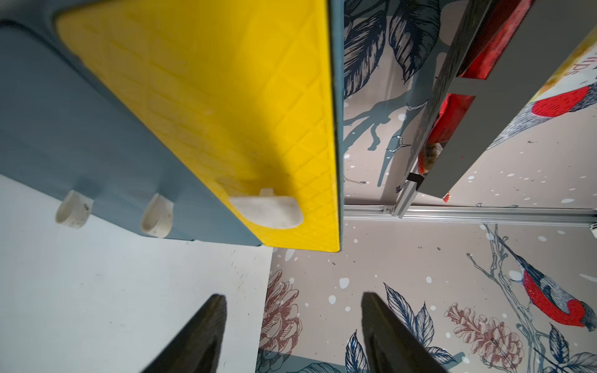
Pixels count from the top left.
### In this picture, how far from the camera is the point at column 540, row 228 in mm?
It's about 635 mm away.

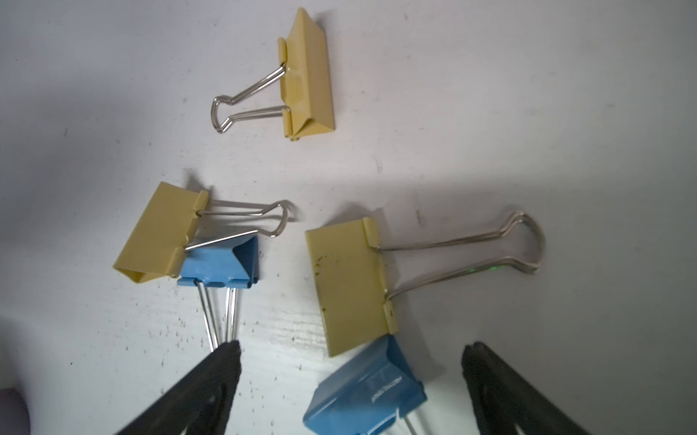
### In this picture, how far from the camera is the point at column 423, row 127 in mm?
It's about 115 mm away.

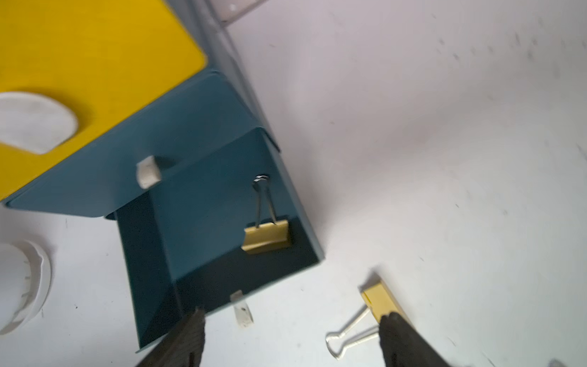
### In this picture, how far from the camera is the point at column 477, row 188 in mm?
It's about 236 mm away.

